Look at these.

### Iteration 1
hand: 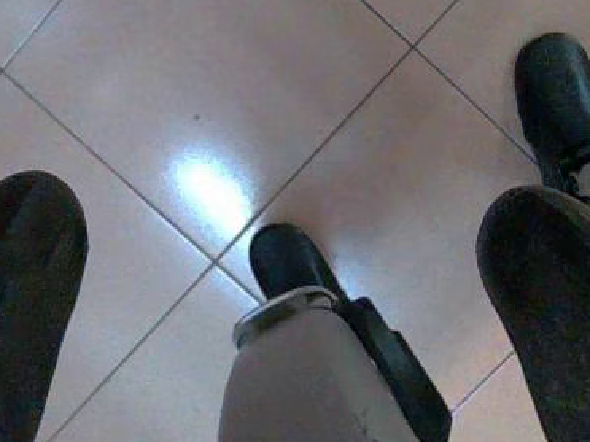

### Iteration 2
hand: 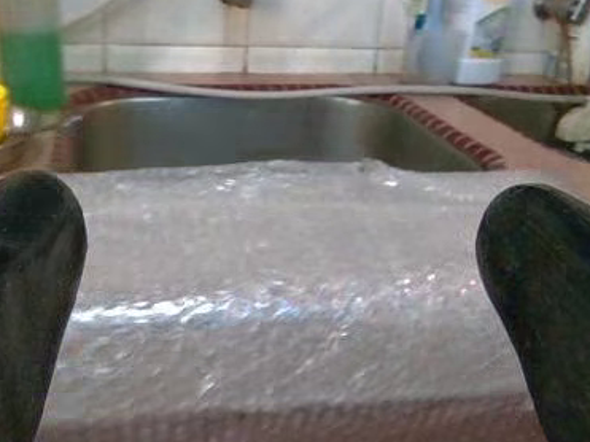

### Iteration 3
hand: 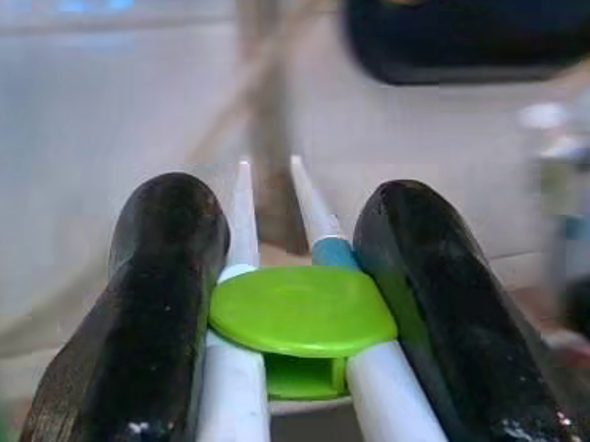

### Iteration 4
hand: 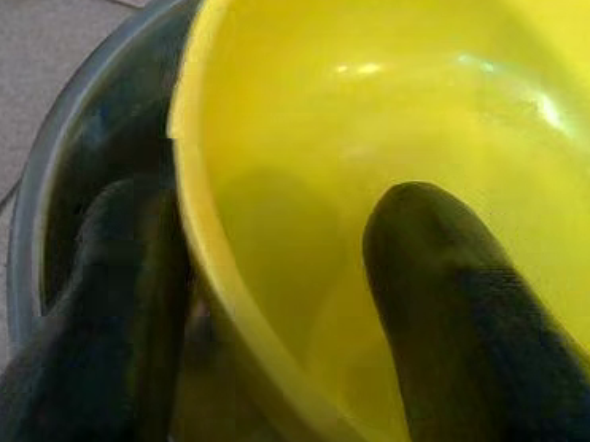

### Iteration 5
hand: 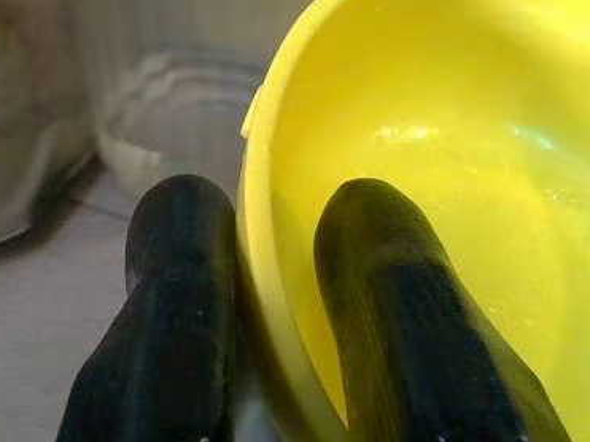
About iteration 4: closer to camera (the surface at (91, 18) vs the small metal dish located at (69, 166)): the small metal dish located at (69, 166)
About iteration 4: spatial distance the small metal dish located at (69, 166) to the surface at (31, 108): 4.4 cm
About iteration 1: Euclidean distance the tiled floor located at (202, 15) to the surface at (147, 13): 5.5 cm
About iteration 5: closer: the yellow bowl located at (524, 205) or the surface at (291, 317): the surface at (291, 317)
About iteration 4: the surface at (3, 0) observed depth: 18.6 cm
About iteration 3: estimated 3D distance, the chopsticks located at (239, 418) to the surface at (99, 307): 2.1 cm
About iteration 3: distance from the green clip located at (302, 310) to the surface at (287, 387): 1.0 cm
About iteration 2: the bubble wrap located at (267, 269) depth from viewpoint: 36.1 cm
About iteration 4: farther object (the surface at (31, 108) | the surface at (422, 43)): the surface at (31, 108)
